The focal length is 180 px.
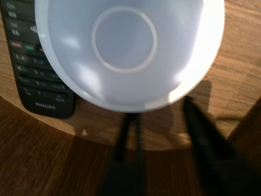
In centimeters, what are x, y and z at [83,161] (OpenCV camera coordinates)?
(-4.5, 6.1, 16.8)

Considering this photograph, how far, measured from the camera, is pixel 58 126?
0.599 feet

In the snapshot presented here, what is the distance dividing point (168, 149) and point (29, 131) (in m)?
0.14

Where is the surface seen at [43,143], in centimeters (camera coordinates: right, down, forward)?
(-8.3, 4.3, 16.5)

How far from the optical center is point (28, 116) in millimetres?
176

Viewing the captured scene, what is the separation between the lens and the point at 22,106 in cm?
17.3

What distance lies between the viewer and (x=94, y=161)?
0.17 meters

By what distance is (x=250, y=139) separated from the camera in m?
0.15

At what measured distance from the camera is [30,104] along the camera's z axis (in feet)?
0.49

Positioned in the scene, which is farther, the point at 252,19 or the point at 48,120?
the point at 48,120

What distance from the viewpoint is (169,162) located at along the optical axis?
0.17 m

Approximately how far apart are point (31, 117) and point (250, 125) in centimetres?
20.8

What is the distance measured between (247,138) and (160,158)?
81 millimetres

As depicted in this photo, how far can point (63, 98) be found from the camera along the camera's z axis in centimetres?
14.1

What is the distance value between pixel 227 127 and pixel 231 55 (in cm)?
7.0

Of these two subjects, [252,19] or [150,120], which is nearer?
[252,19]
